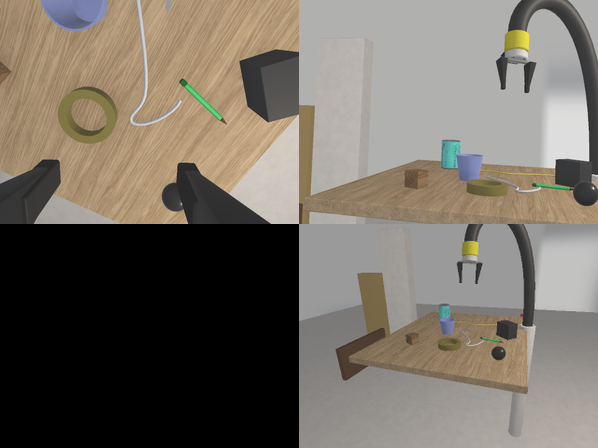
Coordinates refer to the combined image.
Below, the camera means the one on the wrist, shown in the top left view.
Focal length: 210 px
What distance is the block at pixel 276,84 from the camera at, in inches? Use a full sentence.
The block at pixel 276,84 appears at a camera distance of 11.9 in.

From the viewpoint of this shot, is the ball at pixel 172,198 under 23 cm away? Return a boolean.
false

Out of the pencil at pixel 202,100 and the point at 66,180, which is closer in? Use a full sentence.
Measured from the camera, the closer of the pencil at pixel 202,100 and the point at 66,180 is the pencil at pixel 202,100.

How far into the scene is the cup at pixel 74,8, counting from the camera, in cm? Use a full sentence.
Looking through the camera, the cup at pixel 74,8 is about 34.1 cm away.

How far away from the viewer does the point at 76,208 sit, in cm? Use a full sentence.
From the viewpoint of this photo, the point at 76,208 is 152.9 cm away.

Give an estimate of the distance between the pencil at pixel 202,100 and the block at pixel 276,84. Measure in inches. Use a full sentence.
Taking depth into account, the pencil at pixel 202,100 and the block at pixel 276,84 are 4.7 in apart.

